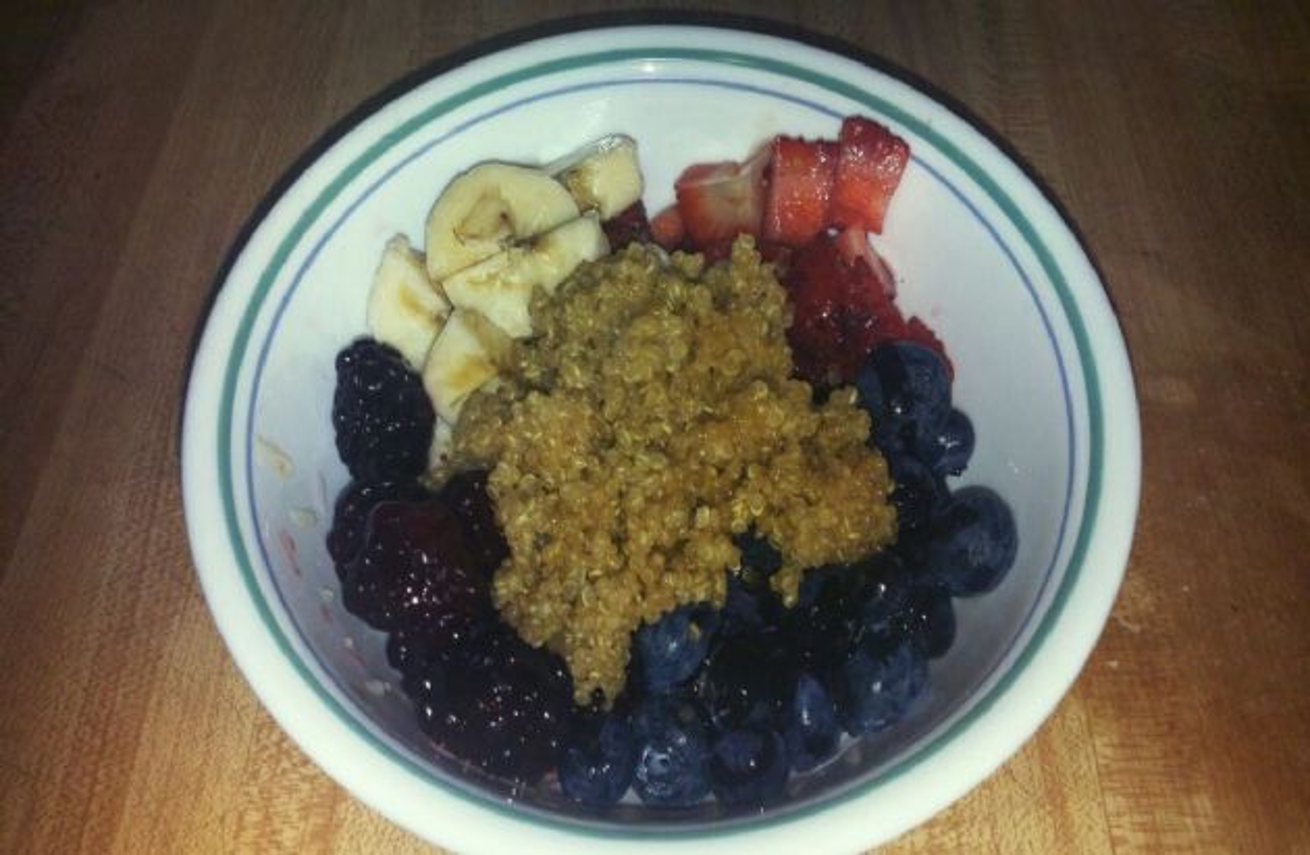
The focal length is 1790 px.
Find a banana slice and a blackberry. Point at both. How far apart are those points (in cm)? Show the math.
Banana slice: at (527, 273), depth ~ 32.7 cm
Blackberry: at (498, 706), depth ~ 28.5 cm
Difference in the image plane ~ 7.2 cm
Depth difference = 32.7 - 28.5 = 4.2 cm
Distance = sqrt(difference in the image plane**2 + depth difference**2) = sqrt(7.2**2 + 4.2**2) = 8.3 cm
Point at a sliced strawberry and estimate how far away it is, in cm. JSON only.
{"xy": [834, 313], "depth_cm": 32.4}
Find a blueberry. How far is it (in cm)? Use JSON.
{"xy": [972, 541], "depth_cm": 29.8}
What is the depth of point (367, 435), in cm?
31.3
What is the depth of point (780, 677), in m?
0.290
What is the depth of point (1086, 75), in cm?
42.0
